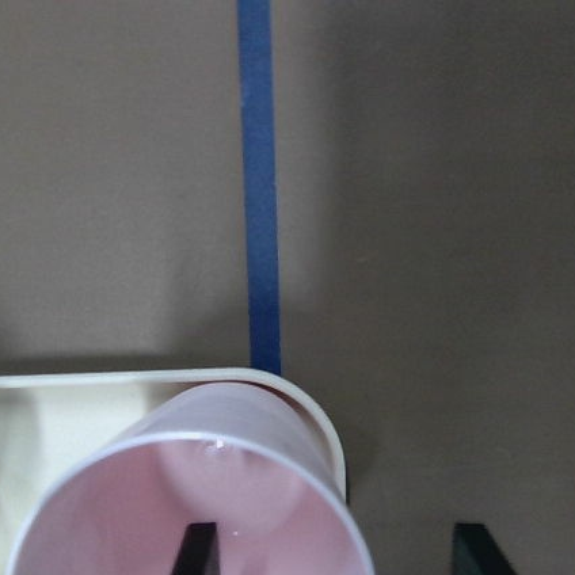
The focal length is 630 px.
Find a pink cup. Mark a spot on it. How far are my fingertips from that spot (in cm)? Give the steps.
Where the fingertips would meet: at (343, 553), depth ~ 16.0 cm
Pink cup: at (224, 454), depth ~ 21.1 cm
Forward = object depth - fingertip depth = 21.1 - 16.0 = 5.1 cm
Right of the fingertips ~ -3.6 cm
Down from the fingertips ~ -1.5 cm
Straight-line distance = sqrt(forward**2 + right**2 + down**2) = sqrt(5.1**2 + (-3.6)**2 + (-1.5)**2) = 6.4 cm
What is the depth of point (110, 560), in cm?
16.6
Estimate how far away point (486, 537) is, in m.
0.144
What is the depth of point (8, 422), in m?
0.208
